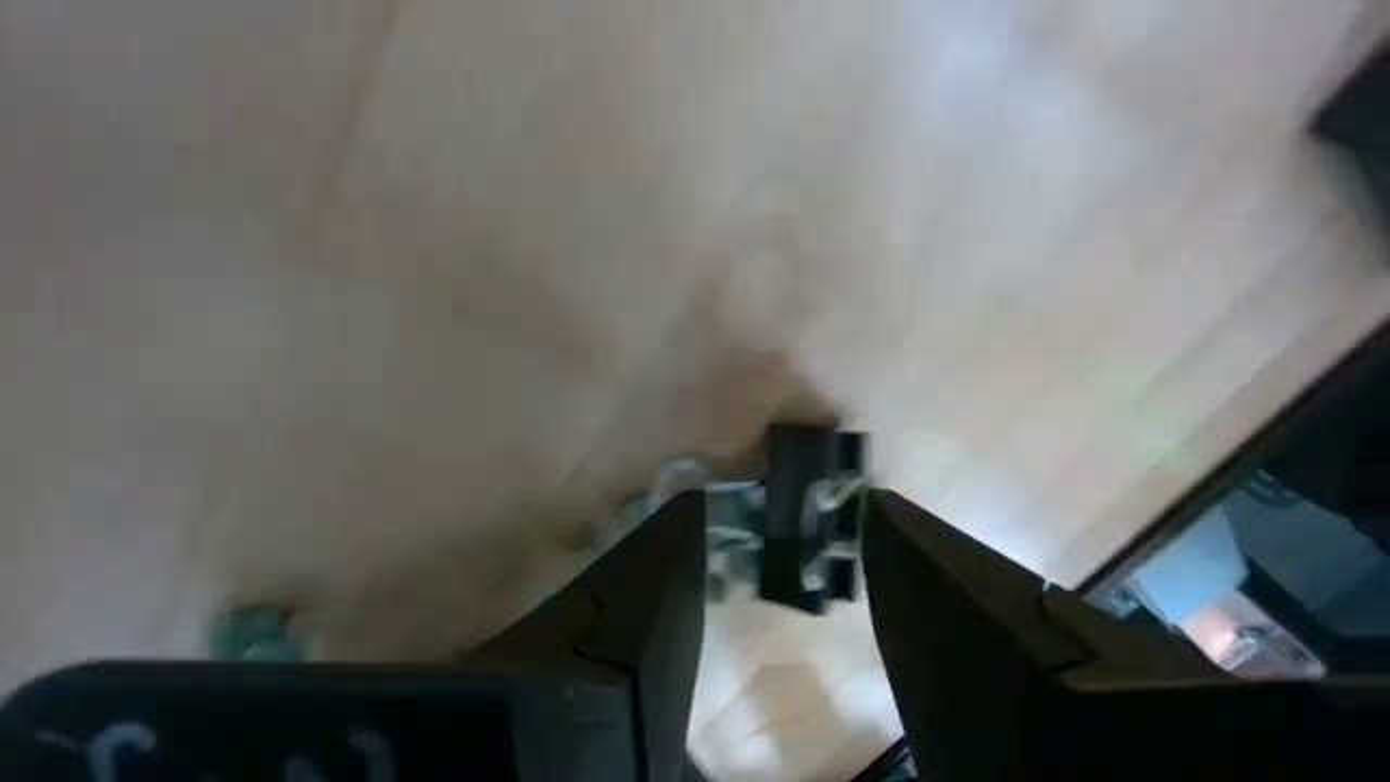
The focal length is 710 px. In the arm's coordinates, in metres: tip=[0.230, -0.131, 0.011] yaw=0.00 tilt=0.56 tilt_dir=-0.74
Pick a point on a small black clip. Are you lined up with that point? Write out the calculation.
Small black clip: at (811, 515)
Spot straight below the gripper: (706, 430)
Gap right in the picture ≈ 0.013 m
Gap up in the picture ≈ -0.011 m
Picture right, in the arm's axes = (cos(yaw), sin(yaw)) = (cos(0.00), sin(0.00)) = (1.000, 0.000)
Picture up, in the arm's axes = (-sin(yaw), cos(yaw)) = (0.000, 1.000)
Move = gap right × picture right + gap up × picture up = 0.013 × (1.000, 0.000) + (-0.011) × (0.000, 1.000) = (0.013, -0.011) m
New position = tip + move = (0.230, -0.131) + (0.013, -0.011) = (0.243, -0.142) m
Distance to move = √(0.013² + (-0.011)²) = 0.017 m
Lined up (within 0.02 m)? 0.017 < 0.02, so yes
